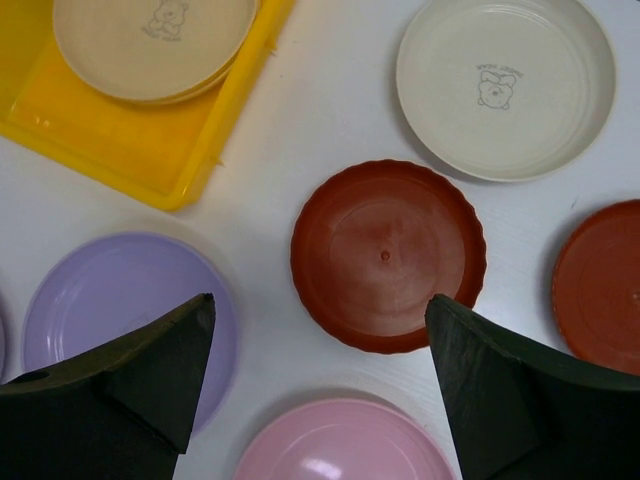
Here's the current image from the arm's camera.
(1) For the bright yellow low-walled plastic bin at (156, 154) to reach the round cream plastic plate at (507, 80), which vertical direction in the image does it need to move?
Solution: Up.
(2) Relative to the gripper, is the round cream plastic plate at (507, 80) on the left side? Answer yes or no.
Solution: No.
(3) Moving the bright yellow low-walled plastic bin at (156, 154) horizontally to reach the round cream plastic plate at (507, 80): right or left?
Solution: Right.
